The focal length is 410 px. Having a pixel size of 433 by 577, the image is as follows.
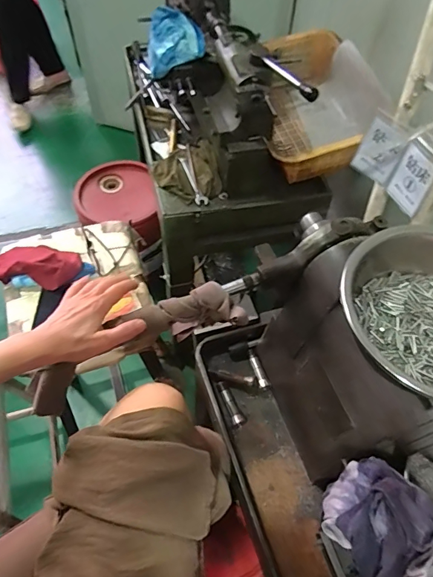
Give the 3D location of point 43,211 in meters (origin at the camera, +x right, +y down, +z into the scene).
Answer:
(-0.797, -0.352, 1.924)

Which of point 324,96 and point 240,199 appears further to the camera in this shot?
point 324,96

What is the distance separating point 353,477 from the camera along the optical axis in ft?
1.36

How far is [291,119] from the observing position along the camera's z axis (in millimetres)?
1067

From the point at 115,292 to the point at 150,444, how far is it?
0.607 feet

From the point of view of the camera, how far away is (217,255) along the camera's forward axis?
3.481ft

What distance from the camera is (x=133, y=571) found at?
0.34 metres

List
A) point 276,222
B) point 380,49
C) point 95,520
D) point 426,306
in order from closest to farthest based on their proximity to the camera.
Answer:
1. point 95,520
2. point 426,306
3. point 276,222
4. point 380,49

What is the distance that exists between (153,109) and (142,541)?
101.4cm

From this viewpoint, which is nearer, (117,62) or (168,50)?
(168,50)

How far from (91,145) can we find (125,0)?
0.70 metres

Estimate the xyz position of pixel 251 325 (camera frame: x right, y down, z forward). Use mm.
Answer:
(60, 66, 716)

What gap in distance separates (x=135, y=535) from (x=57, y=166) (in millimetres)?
2163

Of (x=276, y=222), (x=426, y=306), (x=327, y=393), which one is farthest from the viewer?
(x=276, y=222)

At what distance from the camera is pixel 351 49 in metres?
1.03

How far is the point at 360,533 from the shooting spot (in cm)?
36.5

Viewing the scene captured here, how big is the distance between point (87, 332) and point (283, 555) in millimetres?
398

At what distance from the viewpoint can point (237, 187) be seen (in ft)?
2.93

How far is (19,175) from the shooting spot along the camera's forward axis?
204.1cm

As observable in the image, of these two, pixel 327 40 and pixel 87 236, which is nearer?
pixel 87 236

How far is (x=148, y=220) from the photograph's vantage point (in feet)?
4.37

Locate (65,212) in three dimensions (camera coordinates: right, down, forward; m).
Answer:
(-0.709, -0.356, 1.962)

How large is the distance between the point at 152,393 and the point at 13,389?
0.73m
